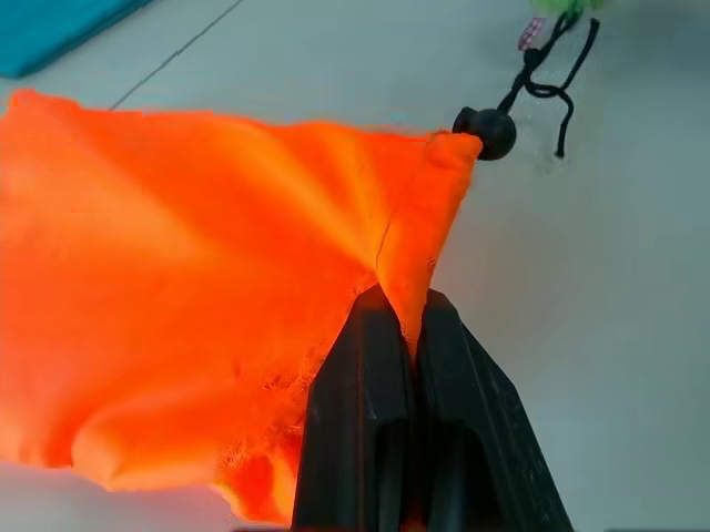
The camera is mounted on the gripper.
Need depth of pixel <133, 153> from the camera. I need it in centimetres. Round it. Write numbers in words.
Fifteen centimetres.
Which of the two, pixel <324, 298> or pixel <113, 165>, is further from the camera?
Pixel <113, 165>.
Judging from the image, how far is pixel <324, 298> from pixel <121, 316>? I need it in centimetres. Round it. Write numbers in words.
Seven centimetres.
